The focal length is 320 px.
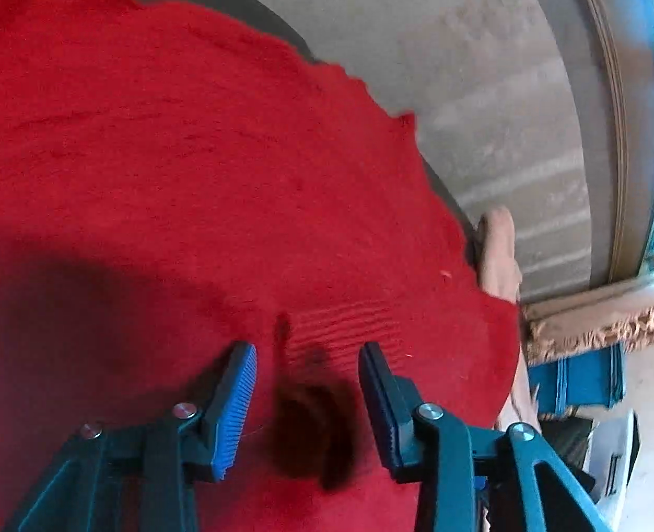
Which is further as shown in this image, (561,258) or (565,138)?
(561,258)

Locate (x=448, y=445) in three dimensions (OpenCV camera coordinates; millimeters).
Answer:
(30, 43, 65)

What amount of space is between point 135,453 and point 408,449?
0.07 meters

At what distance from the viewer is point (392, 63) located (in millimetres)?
344

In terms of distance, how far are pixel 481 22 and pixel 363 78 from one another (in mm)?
176

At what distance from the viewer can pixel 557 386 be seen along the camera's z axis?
30.23 inches

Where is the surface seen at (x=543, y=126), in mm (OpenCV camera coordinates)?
(335, -208, 376)

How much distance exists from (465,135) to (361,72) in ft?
0.61

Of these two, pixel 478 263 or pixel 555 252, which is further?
pixel 555 252

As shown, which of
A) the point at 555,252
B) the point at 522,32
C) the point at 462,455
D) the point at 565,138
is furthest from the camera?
the point at 555,252

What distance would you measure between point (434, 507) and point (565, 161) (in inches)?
22.96

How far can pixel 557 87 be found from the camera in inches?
12.20

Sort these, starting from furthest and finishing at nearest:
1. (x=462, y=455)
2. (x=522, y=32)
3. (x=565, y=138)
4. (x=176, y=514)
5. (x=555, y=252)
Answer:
(x=555, y=252) > (x=565, y=138) > (x=522, y=32) > (x=462, y=455) > (x=176, y=514)

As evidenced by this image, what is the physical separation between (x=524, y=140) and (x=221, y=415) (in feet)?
1.75

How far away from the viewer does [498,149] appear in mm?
436

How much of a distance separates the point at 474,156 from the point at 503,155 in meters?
0.05

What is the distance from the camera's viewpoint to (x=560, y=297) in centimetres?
76.7

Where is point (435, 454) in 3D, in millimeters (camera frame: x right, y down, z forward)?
(26, 45, 64)

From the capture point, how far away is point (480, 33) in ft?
0.92

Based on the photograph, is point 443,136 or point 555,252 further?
point 555,252

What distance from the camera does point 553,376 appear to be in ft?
2.59

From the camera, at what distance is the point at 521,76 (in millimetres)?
317

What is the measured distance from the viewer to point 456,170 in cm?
48.6
